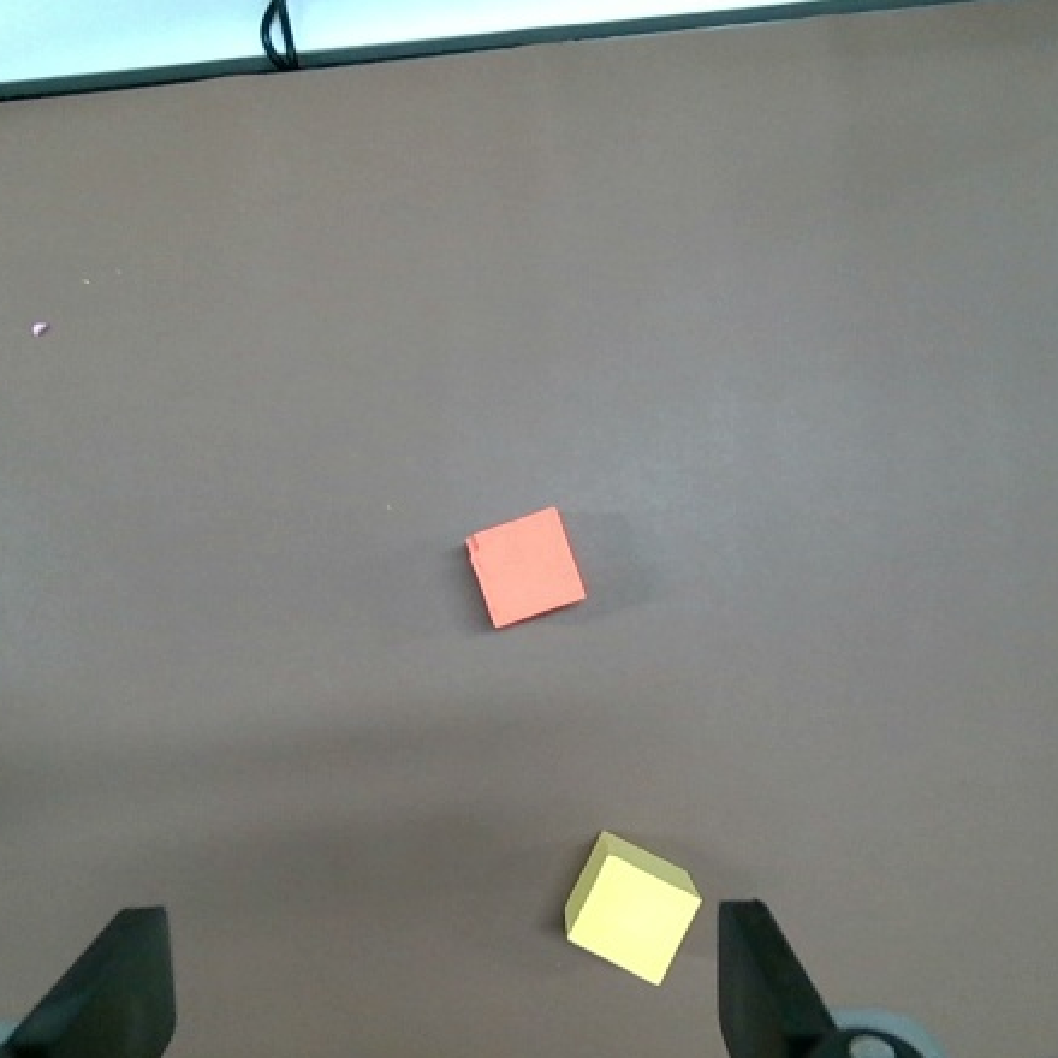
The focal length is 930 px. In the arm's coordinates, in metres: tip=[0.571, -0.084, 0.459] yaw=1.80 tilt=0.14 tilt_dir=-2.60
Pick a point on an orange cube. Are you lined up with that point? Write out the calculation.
Orange cube: at (520, 559)
Where the gripper would land: (517, 677)
Error right in the picture ≈ 0.006 m
Error up in the picture ≈ 0.078 m
Picture right, in the arm's axes = (cos(yaw), sin(yaw)) = (cos(1.80), sin(1.80)) = (-0.227, 0.974)
Picture up, in the arm's axes = (-sin(yaw), cos(yaw)) = (-0.974, -0.227)
Move = error right × picture right + error up × picture up = 0.006 × (-0.227, 0.974) + 0.078 × (-0.974, -0.227) = (-0.077, -0.012) m
Goal = tip + move = (0.571, -0.084) + (-0.077, -0.012) = (0.494, -0.096) m
Distance to move = √((-0.077)² + (-0.012)²) = 0.078 m
Lined up (within 0.02 m)? 0.078 ≥ 0.02, so no
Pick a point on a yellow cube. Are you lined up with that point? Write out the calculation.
Yellow cube: at (633, 902)
Where the gripper would land: (517, 677)
Error right in the picture ≈ 0.071 m
Error up in the picture ≈ -0.134 m
Picture right, in the arm's axes = (cos(yaw), sin(yaw)) = (cos(1.80), sin(1.80)) = (-0.227, 0.974)
Picture up, in the arm's axes = (-sin(yaw), cos(yaw)) = (-0.974, -0.227)
Move = error right × picture right + error up × picture up = 0.071 × (-0.227, 0.974) + (-0.134) × (-0.974, -0.227) = (0.114, 0.100) m
Goal = tip + move = (0.571, -0.084) + (0.114, 0.100) = (0.685, 0.016) m
Distance to move = √(0.114² + 0.100²) = 0.152 m
Lined up (within 0.02 m)? 0.152 ≥ 0.02, so no
